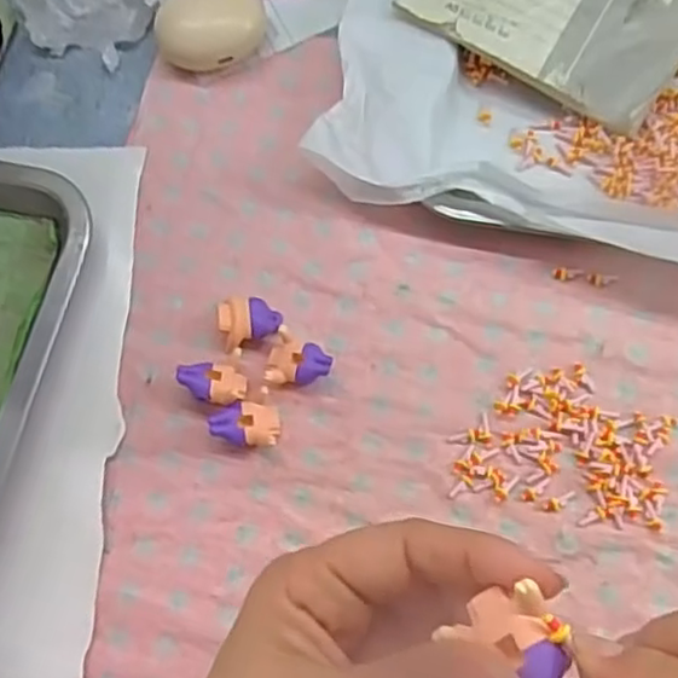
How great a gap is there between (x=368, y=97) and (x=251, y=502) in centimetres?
20.6

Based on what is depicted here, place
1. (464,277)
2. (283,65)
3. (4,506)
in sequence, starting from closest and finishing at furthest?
(4,506) < (464,277) < (283,65)

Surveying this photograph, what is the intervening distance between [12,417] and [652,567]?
290mm

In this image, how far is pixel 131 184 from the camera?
41.2cm

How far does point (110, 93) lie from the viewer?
43.9 cm

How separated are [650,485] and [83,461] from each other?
0.833ft

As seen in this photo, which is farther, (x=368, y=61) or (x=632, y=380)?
(x=368, y=61)

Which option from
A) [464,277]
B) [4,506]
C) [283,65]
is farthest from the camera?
[283,65]

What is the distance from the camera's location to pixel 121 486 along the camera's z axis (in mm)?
364

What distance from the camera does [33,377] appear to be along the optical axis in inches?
14.32

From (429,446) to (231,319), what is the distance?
0.359 ft

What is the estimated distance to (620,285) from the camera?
0.382 metres

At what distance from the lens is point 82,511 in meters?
0.353

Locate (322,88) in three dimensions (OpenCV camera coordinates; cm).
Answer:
(-0.9, -13.6, 43.2)

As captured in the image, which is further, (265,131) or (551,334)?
(265,131)

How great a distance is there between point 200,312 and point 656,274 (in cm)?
22.3

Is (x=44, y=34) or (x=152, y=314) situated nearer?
(x=152, y=314)

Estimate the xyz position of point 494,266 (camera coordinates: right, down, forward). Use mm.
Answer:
(76, -35, 387)

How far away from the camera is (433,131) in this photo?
39.4 centimetres

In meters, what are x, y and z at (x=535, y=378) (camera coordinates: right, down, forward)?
(0.092, 0.019, 0.368)

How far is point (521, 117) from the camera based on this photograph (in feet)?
1.364

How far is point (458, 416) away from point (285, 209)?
0.451 ft

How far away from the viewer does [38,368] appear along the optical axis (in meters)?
0.365
